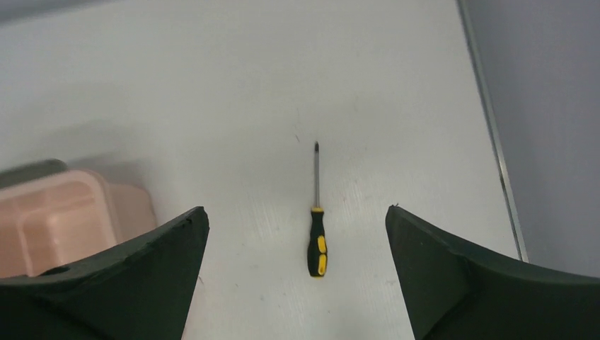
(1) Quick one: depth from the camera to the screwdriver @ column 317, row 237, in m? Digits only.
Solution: 0.464
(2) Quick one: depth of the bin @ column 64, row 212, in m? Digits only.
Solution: 0.472
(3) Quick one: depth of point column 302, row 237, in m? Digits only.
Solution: 0.476
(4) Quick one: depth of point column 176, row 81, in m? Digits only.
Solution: 0.493
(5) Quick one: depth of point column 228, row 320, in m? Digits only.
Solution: 0.473
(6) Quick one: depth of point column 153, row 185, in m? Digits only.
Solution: 0.485
